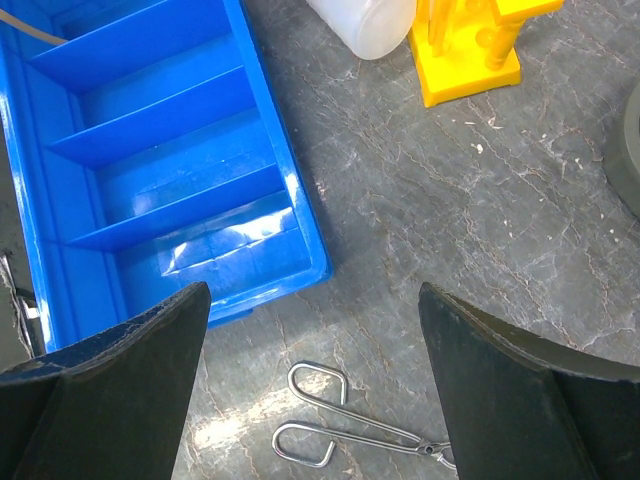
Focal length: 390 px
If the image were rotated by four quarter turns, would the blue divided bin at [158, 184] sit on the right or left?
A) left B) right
A

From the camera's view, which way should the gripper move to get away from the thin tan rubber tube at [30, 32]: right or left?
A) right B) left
A

